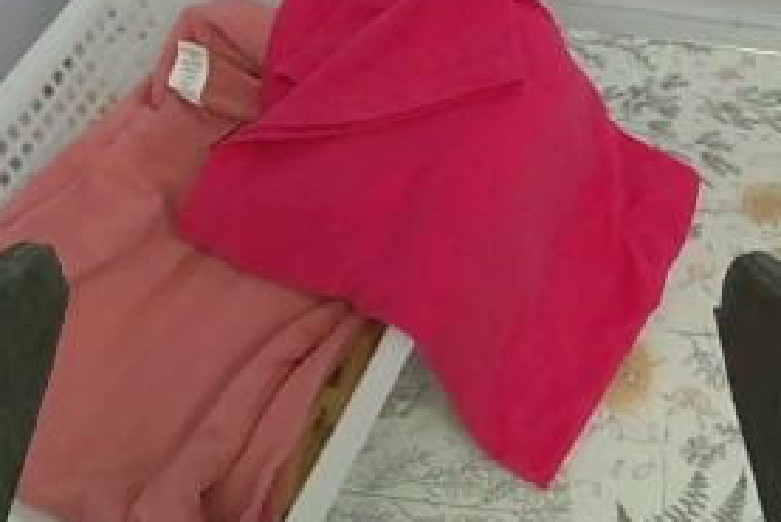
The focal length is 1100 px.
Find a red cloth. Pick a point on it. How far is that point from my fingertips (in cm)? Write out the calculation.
Where the fingertips would meet: at (376, 274), depth ≈ 14.9 cm
Red cloth: at (438, 176), depth ≈ 52.9 cm
Forward = object depth - fingertip depth = 52.9 - 14.9 = 38.0 cm
Right of the fingertips ≈ 2.0 cm
Down from the fingertips ≈ 0.0 cm
Total distance = √(forward² + right² + down²) = √(38.0² + 2.0² + 0.0²) = 38.1 cm
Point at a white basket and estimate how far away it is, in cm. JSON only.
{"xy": [100, 49], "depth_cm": 63.7}
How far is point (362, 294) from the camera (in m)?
0.52
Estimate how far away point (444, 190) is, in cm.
52.1
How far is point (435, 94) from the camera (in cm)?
55.3
